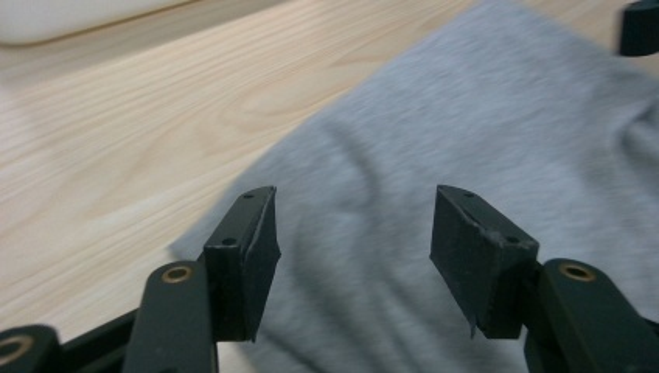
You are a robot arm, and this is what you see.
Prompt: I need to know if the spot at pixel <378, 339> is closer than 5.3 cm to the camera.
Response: No.

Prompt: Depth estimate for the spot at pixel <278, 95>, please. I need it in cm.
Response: Around 19.9 cm.

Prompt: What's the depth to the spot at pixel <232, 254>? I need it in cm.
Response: Around 6.8 cm.

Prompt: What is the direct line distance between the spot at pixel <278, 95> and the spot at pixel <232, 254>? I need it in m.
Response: Around 0.147 m.

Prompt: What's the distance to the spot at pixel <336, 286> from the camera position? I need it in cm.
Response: Around 12.2 cm.

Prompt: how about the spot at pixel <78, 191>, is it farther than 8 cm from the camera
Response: Yes.

